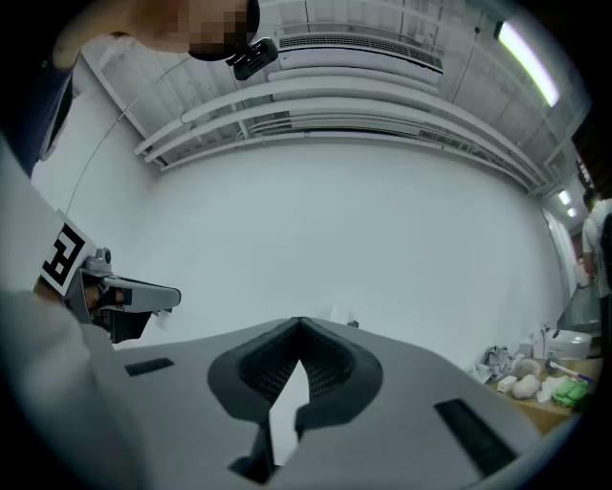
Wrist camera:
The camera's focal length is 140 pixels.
- How far off is the surface at <178, 191> from whoever took this picture, in centimetres?
- About 106.6 cm.
- Need the closer of the surface at <372, 281> and the surface at <317, 122> to the camera.
- The surface at <372, 281>.
- Need depth of the surface at <226, 137> from the camera. [centimetres]
- About 122.3 cm.
- Can you tell how far the surface at <302, 151> is from the camera, in centimetres?
- About 106.6 cm.
- What's the length of the vector from the surface at <178, 191> to the surface at <247, 253>, in centimetres?
- About 107.9 cm.
- How much is the distance from the surface at <302, 151> to the surface at <317, 122>, in centimetres?
- About 31.8 cm.
- Out of the surface at <271, 175> and the surface at <247, 253>, which one is the farther away?
- The surface at <271, 175>.
